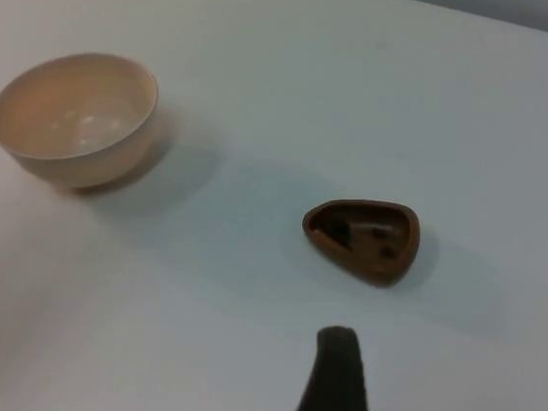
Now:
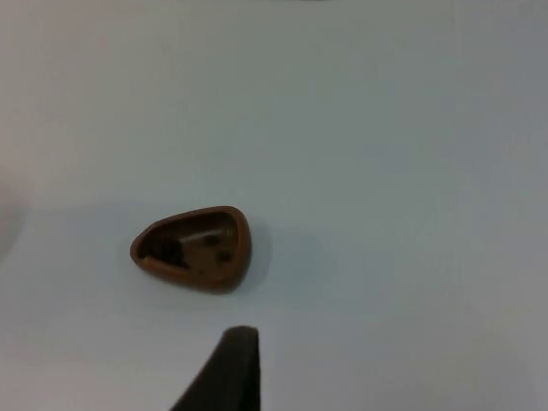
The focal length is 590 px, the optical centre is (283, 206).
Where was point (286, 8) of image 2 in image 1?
[510, 31]
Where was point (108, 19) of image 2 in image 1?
[333, 6]
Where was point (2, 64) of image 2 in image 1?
[231, 26]
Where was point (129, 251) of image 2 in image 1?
[302, 219]
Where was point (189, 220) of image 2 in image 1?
[365, 208]
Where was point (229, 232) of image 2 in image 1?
[399, 231]
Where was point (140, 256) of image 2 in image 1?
[311, 227]
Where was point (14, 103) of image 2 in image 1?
[233, 63]
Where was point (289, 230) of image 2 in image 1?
[458, 247]
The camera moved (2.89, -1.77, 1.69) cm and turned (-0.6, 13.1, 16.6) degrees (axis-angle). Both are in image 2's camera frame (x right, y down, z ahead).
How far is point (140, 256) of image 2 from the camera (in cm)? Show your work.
In image 1: (311, 227)
Lens distortion: small
Corrected for the turn = (311, 227) rotated by (0.6, -13.1, -16.6) degrees = (181, 232)
Disparity in x = 181 − 140 = 41 px
Pixels from centre = 181 − 283 = -102 px
Depth = (focal length × move right − pixels from centre × move ahead) ÷ disparity = (590 × 2.89 − (-102) × 1.69) ÷ 41 = (1705.1 − (-172.38)) ÷ 41 = 1877.48 ÷ 41 = 45.8 cm
